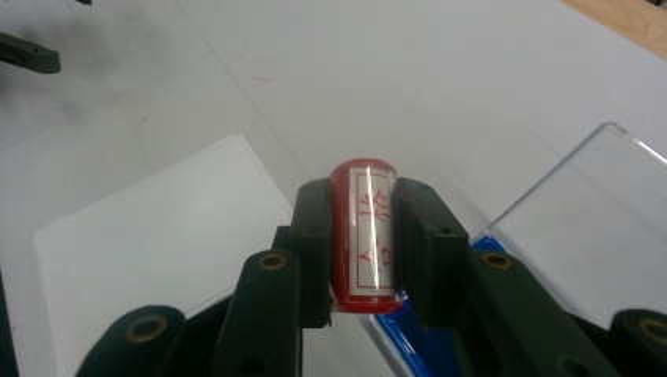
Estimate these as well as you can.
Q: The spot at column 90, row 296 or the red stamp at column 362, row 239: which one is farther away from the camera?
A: the spot at column 90, row 296
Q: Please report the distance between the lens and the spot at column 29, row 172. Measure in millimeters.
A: approx. 253 millimeters
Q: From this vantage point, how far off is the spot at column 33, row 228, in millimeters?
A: approx. 230 millimeters
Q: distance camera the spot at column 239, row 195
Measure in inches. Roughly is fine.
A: approx. 9 inches
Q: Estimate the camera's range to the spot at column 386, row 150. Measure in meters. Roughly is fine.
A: approx. 0.25 meters
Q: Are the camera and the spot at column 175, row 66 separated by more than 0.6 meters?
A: no
